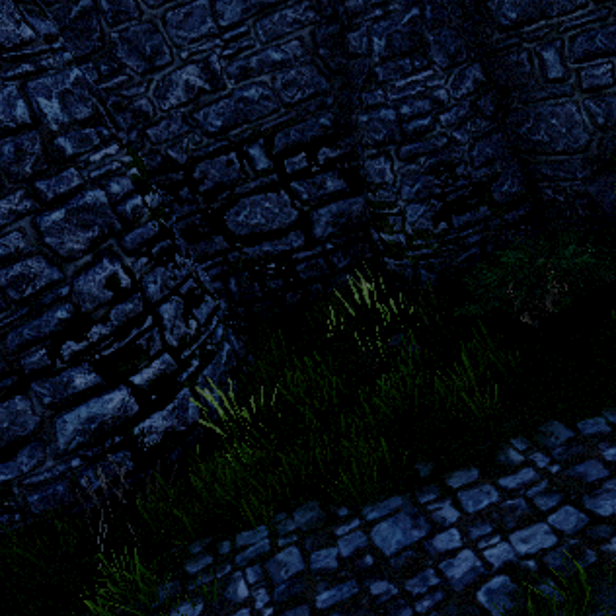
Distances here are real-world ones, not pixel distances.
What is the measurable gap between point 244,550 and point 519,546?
101 inches

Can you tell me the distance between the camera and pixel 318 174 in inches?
405

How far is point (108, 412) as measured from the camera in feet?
25.4

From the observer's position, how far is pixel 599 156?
27.9ft

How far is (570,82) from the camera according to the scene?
8.20 m

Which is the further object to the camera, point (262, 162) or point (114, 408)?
point (262, 162)

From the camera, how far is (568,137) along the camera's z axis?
28.3ft

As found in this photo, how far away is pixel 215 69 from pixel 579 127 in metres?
5.49

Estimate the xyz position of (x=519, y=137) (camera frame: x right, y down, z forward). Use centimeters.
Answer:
(315, -257, 915)

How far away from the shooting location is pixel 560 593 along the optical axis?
4.29 meters

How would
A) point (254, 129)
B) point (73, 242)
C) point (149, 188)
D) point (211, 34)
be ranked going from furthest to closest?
point (254, 129) → point (211, 34) → point (149, 188) → point (73, 242)

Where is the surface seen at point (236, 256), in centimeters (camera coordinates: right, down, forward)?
(-126, -95, 1094)

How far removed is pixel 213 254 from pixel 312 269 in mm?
1772

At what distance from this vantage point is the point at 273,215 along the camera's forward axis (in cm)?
1061

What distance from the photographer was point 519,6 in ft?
26.5

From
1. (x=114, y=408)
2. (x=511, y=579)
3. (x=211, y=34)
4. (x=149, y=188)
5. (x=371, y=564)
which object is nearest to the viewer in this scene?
(x=511, y=579)

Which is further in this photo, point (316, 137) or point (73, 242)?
point (316, 137)

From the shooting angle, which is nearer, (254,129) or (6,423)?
(6,423)

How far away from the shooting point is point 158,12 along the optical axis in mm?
9256

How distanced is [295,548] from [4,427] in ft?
13.4

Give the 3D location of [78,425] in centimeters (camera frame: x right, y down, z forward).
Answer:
(-280, 141, 773)

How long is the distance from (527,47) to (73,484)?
8.24 meters

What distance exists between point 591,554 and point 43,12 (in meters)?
8.28
